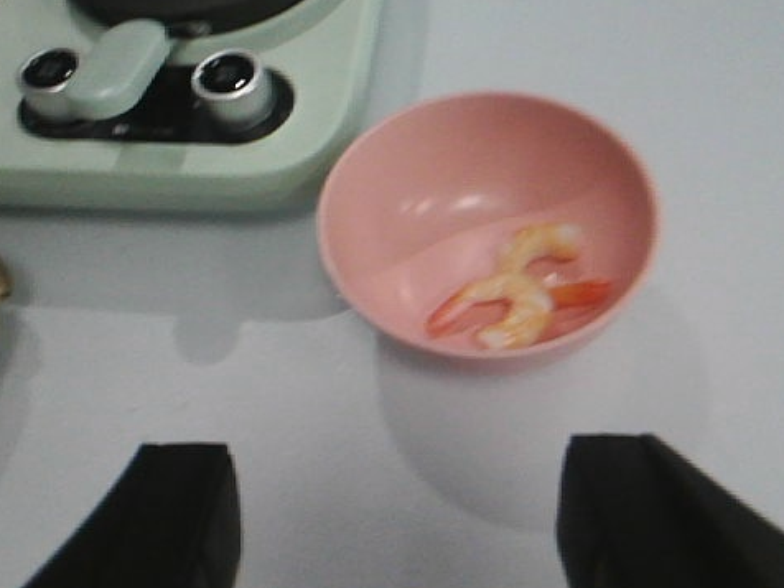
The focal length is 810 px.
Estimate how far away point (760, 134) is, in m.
0.39
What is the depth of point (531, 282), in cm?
34.0
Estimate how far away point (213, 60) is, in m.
0.36
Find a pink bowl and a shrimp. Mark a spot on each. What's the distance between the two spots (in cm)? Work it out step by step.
Pink bowl: pixel (425, 196), depth ≈ 36.6 cm
Shrimp: pixel (542, 239), depth ≈ 35.0 cm
Gap in the image plane ≈ 5.3 cm
Depth gap = 36.6 − 35.0 = 1.6 cm
Distance = √(gap in the image plane² + depth gap²) = √(5.3² + 1.6²) = 5.5 cm
